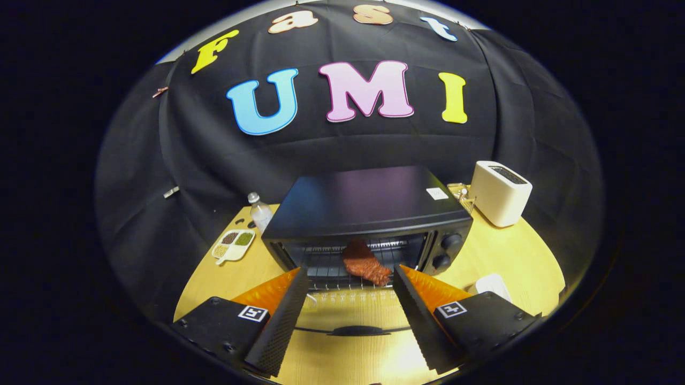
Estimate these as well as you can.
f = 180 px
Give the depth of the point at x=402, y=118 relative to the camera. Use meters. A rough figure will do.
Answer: 0.61 m.
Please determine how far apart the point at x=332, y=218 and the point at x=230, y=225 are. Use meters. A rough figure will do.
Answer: 0.60 m.
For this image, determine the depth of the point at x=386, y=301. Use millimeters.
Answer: 274 mm.
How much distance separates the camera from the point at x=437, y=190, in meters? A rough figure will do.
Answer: 0.28 m.
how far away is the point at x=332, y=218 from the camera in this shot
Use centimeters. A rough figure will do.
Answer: 26 cm.
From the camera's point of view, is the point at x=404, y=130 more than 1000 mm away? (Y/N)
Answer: N.
